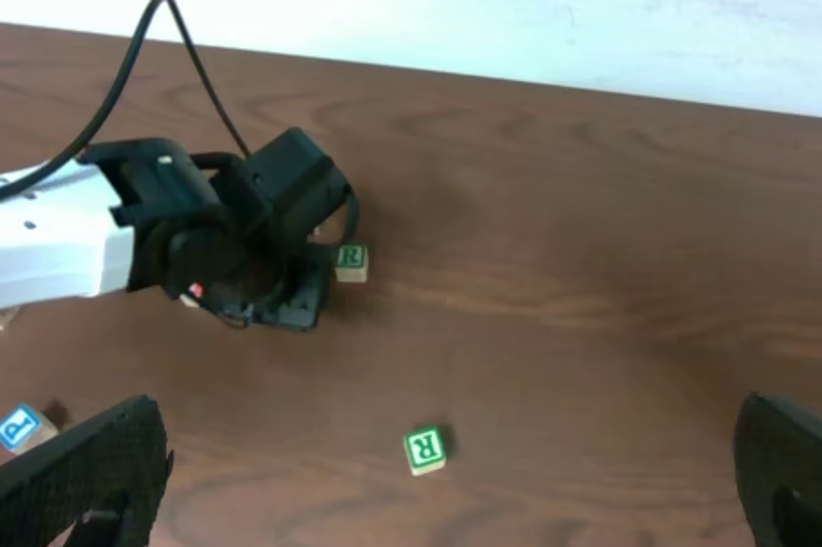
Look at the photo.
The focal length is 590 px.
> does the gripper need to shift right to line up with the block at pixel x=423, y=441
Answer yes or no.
No.
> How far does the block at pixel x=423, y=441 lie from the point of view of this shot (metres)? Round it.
0.51 m.
